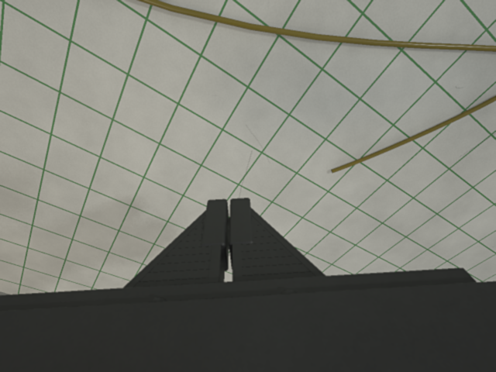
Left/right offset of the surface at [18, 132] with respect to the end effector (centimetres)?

15.1 left

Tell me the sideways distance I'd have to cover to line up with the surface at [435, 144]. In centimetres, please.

15.3 right

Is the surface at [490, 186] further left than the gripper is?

No.

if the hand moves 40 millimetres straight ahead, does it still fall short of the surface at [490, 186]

Yes.

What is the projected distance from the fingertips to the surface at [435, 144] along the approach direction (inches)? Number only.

3.1

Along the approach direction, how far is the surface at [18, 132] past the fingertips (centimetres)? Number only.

8.7

